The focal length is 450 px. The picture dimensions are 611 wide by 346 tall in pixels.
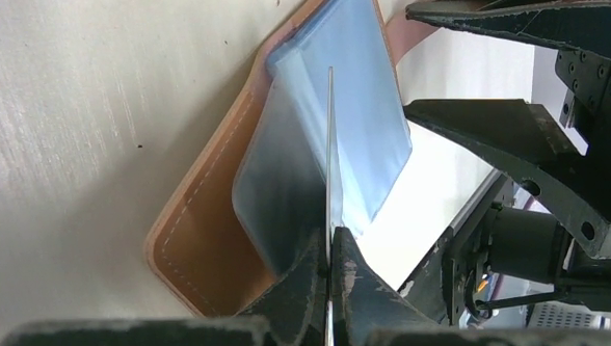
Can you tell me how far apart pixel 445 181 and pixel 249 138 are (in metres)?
0.215

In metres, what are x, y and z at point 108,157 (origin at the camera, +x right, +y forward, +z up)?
(-0.049, 0.115, 0.004)

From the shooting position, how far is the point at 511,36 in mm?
181

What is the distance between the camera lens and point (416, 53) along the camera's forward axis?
254 mm

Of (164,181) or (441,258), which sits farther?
(441,258)

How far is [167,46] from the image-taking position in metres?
0.124

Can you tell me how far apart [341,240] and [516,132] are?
5.22 inches

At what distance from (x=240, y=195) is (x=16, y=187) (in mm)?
58

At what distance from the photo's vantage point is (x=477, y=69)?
13.82 inches

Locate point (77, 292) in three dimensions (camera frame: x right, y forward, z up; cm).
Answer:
(-5.5, 11.2, -2.9)

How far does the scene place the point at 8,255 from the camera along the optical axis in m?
0.099

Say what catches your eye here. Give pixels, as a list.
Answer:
- credit card [330, 150]

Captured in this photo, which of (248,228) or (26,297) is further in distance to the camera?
(248,228)

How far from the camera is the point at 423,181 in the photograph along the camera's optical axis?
0.287 meters

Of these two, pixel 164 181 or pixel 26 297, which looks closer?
pixel 26 297

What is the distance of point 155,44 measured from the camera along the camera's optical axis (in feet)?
0.397

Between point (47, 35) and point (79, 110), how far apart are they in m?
0.017

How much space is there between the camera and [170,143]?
0.422 feet
